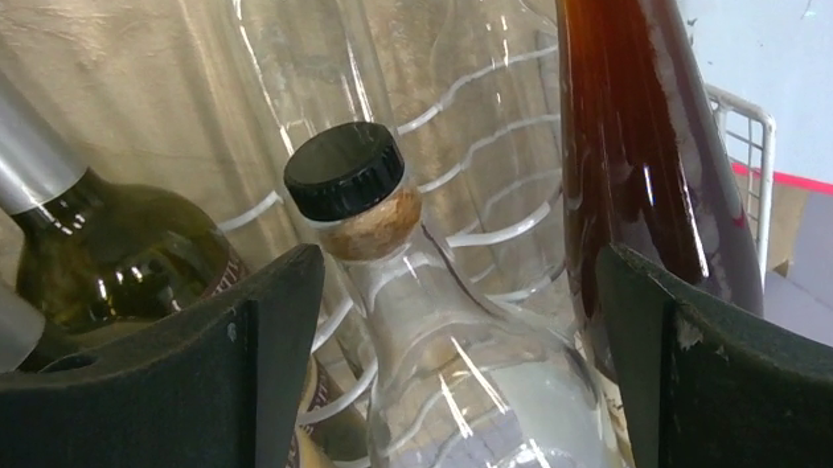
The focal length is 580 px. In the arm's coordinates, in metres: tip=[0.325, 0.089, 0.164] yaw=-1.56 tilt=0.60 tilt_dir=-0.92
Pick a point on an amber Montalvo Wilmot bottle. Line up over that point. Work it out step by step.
Amber Montalvo Wilmot bottle: pixel (635, 119)
Spot straight below the gripper: (302, 71)
Error right in the image ≈ 0.061 m
Error up in the image ≈ 0.022 m (measured in the arm's xy plane; from this camera angle, the point appears below the landing spot)
Image right, in the arm's axes = (cos(yaw), sin(yaw)) = (cos(-1.56), sin(-1.56)) = (0.011, -1.000)
Image up, in the arm's axes = (-sin(yaw), cos(yaw)) = (1.000, 0.011)
Move = error right × image right + error up × image up = 0.061 × (0.011, -1.000) + 0.022 × (1.000, 0.011) = (0.023, -0.061) m
New position = tip + move = (0.325, 0.089) + (0.023, -0.061) = (0.348, 0.028) m
Length of the move = √(0.023² + (-0.061)²) = 0.065 m
Lined up before moving (within 0.02 m)? 0.065 ≥ 0.02, so no
